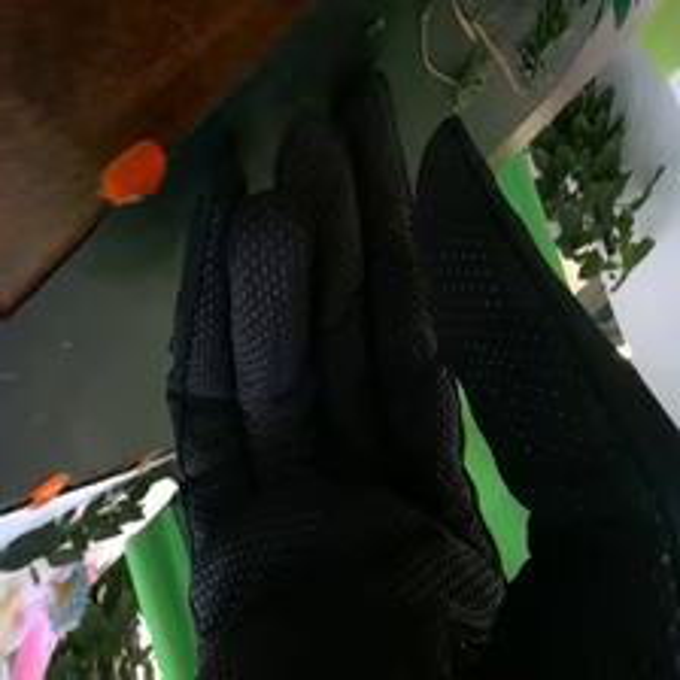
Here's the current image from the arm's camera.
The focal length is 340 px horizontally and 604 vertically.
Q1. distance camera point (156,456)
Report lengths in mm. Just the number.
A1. 246

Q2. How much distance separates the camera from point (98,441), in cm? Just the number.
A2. 17.3

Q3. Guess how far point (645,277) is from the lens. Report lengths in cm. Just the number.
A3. 288.0

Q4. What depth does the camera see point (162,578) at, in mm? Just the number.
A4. 1386

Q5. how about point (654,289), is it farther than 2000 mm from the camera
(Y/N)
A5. Y

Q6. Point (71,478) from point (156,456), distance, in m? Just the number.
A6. 0.068

